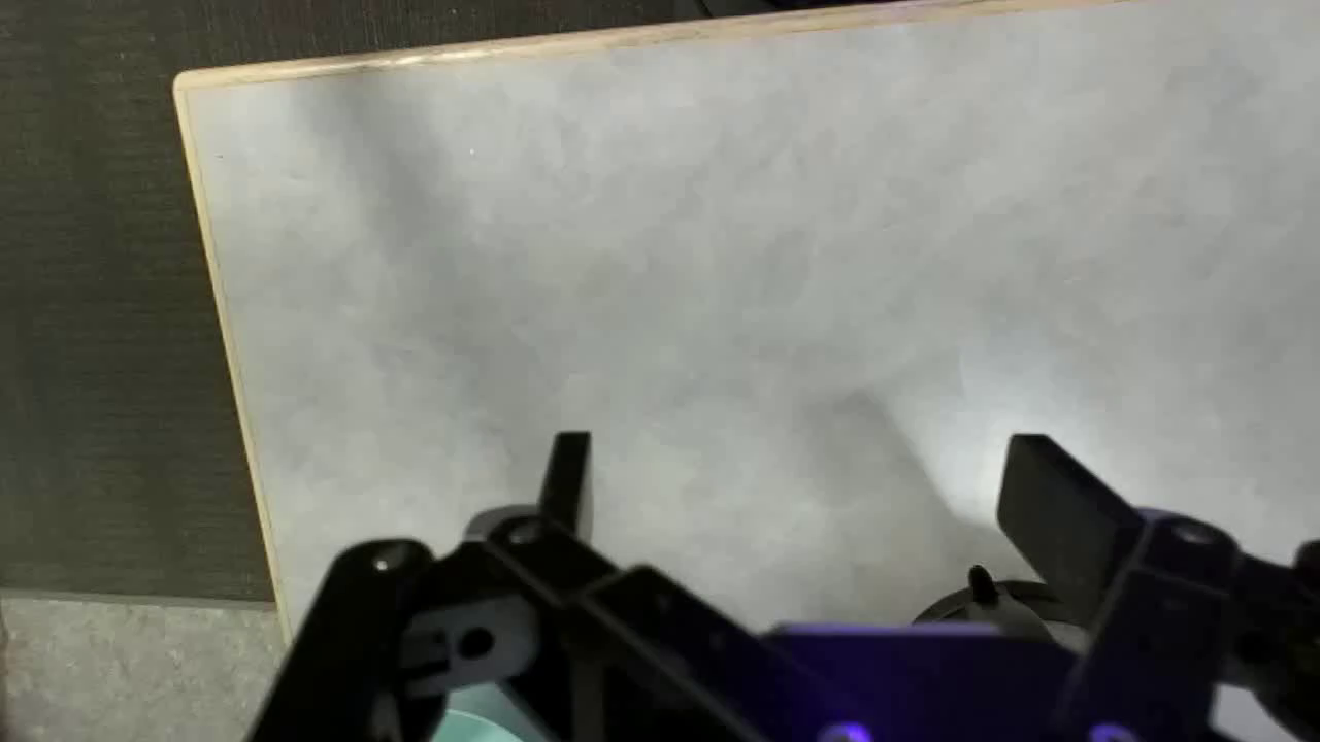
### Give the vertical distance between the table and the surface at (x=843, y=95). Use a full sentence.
The surface at (x=843, y=95) is 0.0 cm above the table.

